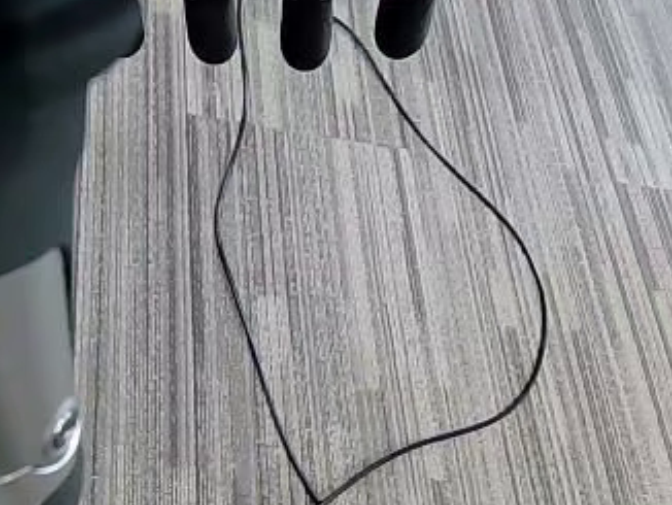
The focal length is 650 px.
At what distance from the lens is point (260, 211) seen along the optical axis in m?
0.732

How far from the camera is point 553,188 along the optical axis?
0.983 metres

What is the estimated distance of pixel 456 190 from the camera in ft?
2.941

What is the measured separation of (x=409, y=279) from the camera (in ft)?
2.609

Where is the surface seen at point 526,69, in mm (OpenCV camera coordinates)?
(296, -290, 1077)

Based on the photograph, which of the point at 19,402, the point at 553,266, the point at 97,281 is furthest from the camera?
the point at 553,266

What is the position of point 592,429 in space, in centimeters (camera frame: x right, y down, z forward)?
(30.8, 21.6, 83.3)

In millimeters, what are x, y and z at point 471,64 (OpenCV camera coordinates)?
(200, -284, 1020)

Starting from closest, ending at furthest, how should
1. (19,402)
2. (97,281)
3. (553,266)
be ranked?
(19,402)
(97,281)
(553,266)

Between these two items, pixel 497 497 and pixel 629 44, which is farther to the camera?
pixel 629 44

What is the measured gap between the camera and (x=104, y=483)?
54.7cm

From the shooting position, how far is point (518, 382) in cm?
81.4

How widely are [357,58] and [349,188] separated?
21.7 cm

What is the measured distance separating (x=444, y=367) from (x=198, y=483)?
31.9 cm

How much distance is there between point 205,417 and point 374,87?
0.516 meters

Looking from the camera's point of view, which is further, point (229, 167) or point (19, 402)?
point (229, 167)

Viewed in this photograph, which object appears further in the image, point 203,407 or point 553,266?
point 553,266

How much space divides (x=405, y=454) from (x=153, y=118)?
460 mm

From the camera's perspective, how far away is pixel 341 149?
82.9cm

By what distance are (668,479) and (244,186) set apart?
636 mm

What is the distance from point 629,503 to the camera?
2.672 ft

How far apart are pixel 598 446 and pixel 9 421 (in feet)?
2.847

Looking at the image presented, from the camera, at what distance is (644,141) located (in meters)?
1.137
